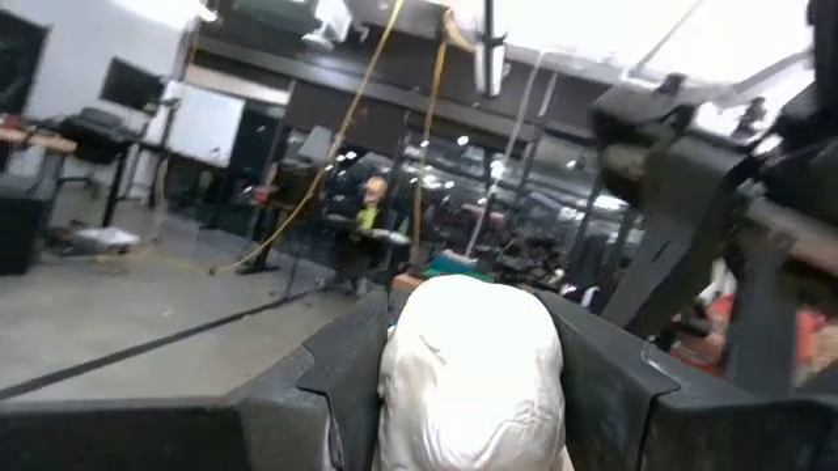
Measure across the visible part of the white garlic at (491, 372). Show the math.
Actual span ≈ 3.4 cm
Endpoints: (380, 372), (561, 372)
Apparent span = 561 - 380 = 181 px
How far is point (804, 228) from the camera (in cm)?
13.7
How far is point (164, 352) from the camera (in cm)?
219.1
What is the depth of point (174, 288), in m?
3.12
